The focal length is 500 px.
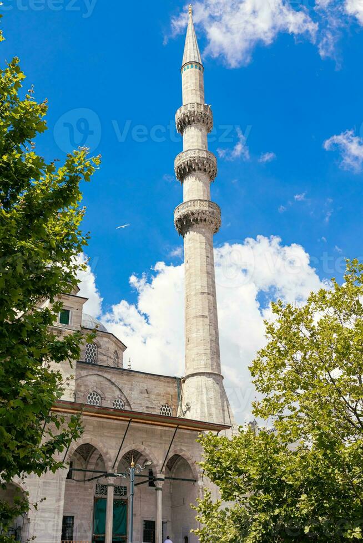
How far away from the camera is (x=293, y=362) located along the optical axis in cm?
1473

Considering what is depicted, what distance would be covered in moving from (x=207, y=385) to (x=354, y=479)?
16.6m

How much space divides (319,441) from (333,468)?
758 mm

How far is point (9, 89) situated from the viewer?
30.0ft

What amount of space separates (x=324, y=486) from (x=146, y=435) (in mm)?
13092

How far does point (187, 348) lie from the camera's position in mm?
30172

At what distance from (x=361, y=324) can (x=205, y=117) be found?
27.1 m

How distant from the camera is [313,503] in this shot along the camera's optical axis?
40.4ft

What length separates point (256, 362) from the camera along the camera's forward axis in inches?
608

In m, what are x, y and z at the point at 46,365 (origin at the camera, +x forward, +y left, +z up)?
(20.86, 5.60, -3.92)

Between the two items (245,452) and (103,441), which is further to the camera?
(103,441)

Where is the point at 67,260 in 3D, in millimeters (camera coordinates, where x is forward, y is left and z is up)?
(9477, 2147, 205)

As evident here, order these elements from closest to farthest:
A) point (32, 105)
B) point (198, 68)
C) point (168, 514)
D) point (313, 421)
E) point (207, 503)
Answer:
point (32, 105), point (313, 421), point (207, 503), point (168, 514), point (198, 68)

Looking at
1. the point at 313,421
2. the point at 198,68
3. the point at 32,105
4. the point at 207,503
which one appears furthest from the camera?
the point at 198,68

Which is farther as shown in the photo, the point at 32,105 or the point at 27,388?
the point at 32,105

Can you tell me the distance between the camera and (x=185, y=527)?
25.9 meters

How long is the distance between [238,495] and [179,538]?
1361cm

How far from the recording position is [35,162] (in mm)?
8922

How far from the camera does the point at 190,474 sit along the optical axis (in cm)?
2614

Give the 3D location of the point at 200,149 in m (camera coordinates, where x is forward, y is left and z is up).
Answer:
(35.25, -1.35, 8.57)

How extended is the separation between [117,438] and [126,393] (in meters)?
7.04

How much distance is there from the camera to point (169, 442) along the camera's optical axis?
24.5 m
